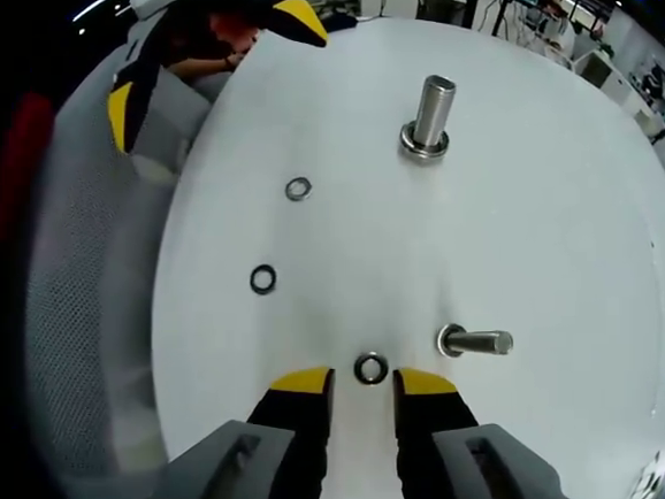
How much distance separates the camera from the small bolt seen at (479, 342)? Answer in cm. 8.1
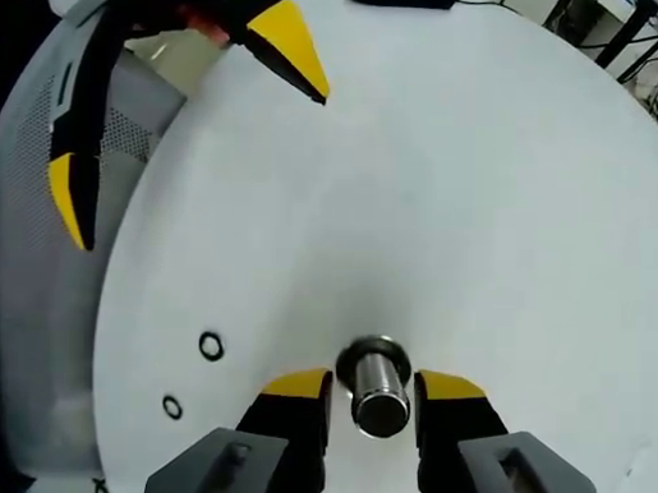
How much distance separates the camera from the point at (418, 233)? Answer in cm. 14.2
